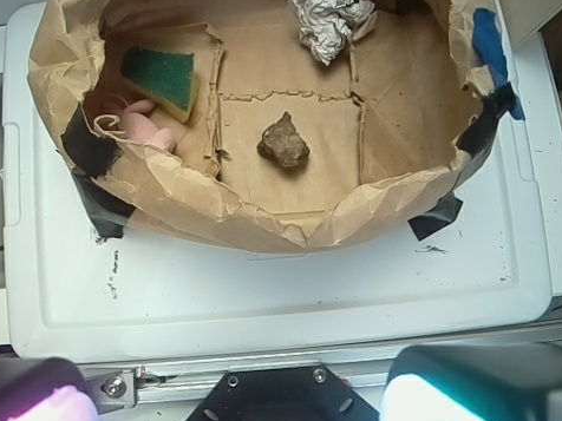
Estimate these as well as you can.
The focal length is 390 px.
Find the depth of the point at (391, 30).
0.314 meters
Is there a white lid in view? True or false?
True
